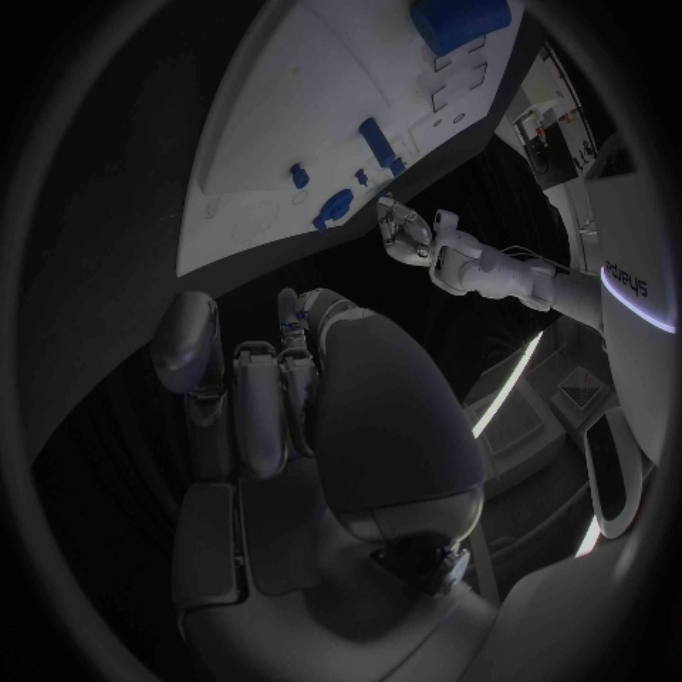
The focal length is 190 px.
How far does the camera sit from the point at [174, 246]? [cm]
13.3
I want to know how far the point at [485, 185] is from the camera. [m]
0.810
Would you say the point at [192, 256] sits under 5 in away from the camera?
no
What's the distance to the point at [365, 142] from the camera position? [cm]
15.4
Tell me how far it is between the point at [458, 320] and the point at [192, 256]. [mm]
1074
